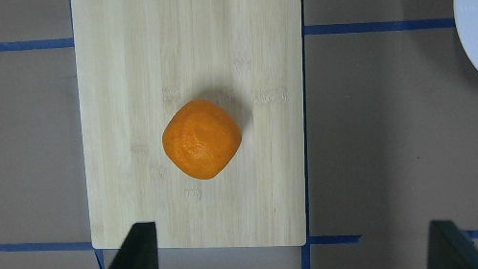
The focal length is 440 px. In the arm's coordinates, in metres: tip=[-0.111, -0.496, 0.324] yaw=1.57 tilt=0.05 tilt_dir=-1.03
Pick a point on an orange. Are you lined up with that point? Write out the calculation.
Orange: at (202, 140)
Spot straight below the gripper: (277, 90)
Offset right in the image ≈ -0.072 m
Offset up in the image ≈ -0.038 m
Image right, in the arm's axes = (cos(yaw), sin(yaw)) = (cos(1.57), sin(1.57)) = (0.001, 1.000)
Image up, in the arm's axes = (-sin(yaw), cos(yaw)) = (-1.000, 0.001)
Move = offset right * image right + offset up * image up = -0.072 * (0.001, 1.000) + (-0.038) * (-1.000, 0.001) = (0.038, -0.072) m
New position = tip + move = (-0.111, -0.496) + (0.038, -0.072) = (-0.073, -0.568) m
Distance to move = sqrt(0.038^2 + (-0.072)^2) = 0.081 m
Lined up (within 0.02 m)? 0.081 >= 0.02, so no
